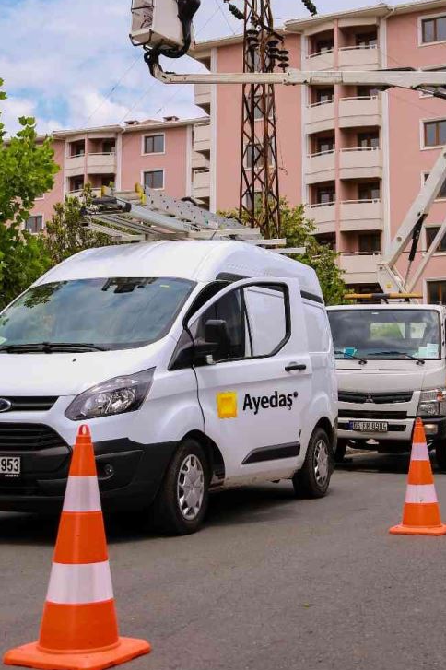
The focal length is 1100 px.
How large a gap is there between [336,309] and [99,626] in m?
12.2

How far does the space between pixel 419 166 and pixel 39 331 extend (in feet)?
141

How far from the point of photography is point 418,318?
52.0 feet

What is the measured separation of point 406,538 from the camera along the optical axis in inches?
325

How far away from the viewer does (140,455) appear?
7.80m

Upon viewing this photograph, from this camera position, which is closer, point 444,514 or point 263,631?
point 263,631

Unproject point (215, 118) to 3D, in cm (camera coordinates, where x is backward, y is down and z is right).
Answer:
(-5630, -1118, -42)

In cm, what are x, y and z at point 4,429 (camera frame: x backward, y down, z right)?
(-782, 65, -152)

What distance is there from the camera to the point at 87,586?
15.3 feet

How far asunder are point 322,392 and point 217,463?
243 centimetres

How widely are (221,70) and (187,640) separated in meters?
53.3

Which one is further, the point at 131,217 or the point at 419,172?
the point at 419,172

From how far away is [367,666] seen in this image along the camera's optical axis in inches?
183

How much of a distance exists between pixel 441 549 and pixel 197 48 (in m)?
51.6

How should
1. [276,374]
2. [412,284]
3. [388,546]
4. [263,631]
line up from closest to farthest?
[263,631], [388,546], [276,374], [412,284]

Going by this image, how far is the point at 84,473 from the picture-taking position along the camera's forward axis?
489 cm

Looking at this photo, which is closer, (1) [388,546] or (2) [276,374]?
(1) [388,546]

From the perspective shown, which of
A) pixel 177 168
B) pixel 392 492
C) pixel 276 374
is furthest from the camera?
pixel 177 168

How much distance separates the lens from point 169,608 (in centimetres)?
577

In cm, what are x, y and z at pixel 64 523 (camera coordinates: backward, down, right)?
(-479, 80, -67)

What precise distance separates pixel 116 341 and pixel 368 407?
24.9ft

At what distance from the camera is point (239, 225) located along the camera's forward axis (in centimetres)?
1340

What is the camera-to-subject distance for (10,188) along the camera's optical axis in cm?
1447
